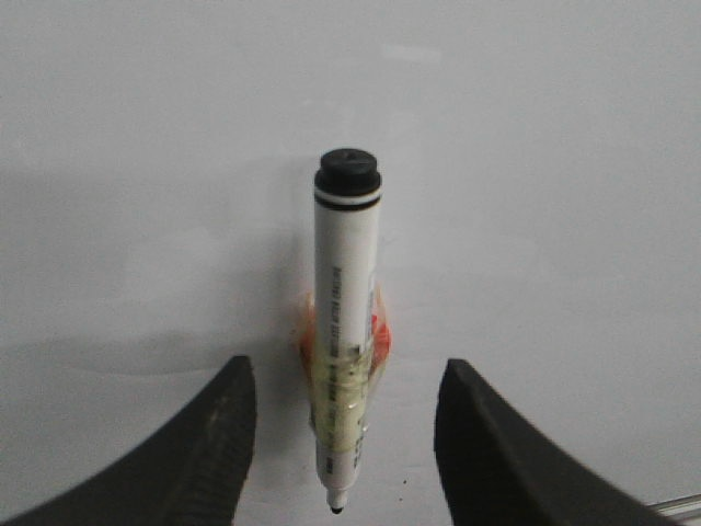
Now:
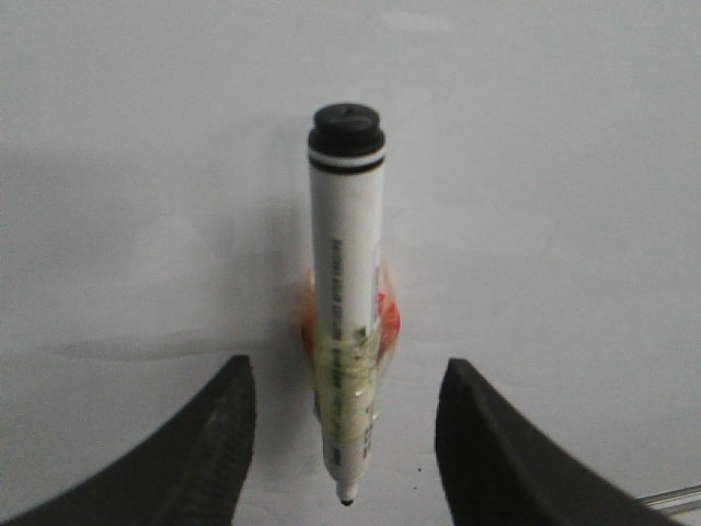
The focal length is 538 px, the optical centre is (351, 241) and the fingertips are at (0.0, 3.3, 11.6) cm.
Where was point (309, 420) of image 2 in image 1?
[303, 432]
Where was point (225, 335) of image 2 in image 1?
[227, 352]
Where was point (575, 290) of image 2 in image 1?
[559, 310]
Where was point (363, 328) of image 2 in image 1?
[357, 346]
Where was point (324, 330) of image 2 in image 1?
[322, 348]
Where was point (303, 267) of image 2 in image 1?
[303, 290]
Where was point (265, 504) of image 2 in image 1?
[257, 514]
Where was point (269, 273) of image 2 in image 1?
[270, 294]
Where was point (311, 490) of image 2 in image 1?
[303, 499]
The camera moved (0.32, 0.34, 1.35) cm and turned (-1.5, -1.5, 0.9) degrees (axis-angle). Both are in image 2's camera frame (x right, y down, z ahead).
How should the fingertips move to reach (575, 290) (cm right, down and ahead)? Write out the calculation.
In image 1: (559, 310)
Lens distortion: small
With the camera's turn undone = (559, 310) rotated by (1.5, 1.5, -0.9) degrees = (576, 293)
Disparity in y = 293 − 290 = 3 px, too small to triangulate
Depth ≈ 17.8 cm
Right of the camera = (x − centre x) × depth ÷ focal length = (575 − 351) × 17.8 ÷ 538 = 7.4 cm
Down from the camera = (y − centre y) × depth ÷ focal length = (290 − 241) × 17.8 ÷ 538 = 1.6 cm
Offset = (right, down, depth) − fingertips = (7.4, 1.6, 17.8) − (0.0, 3.3, 11.6) = (7.4, -1.7, 6.2) cm
Between the fingers? no
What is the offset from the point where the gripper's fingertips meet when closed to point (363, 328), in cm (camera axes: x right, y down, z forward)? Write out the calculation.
In image 1: (357, 346)
Lens distortion: small, but the point shifts too little to triangulate reliably
Depth ≈ 13.1 cm
Right of the camera = (x − centre x) × depth ÷ focal length = (363 − 351) × 13.1 ÷ 538 = 0.3 cm
Down from the camera = (y − centre y) × depth ÷ focal length = (328 − 241) × 13.1 ÷ 538 = 2.1 cm
Offset = (right, down, depth) − fingertips = (0.3, 2.1, 13.1) − (0.0, 3.3, 11.6) = (0.3, -1.2, 1.5) cm
Between the fingers? no
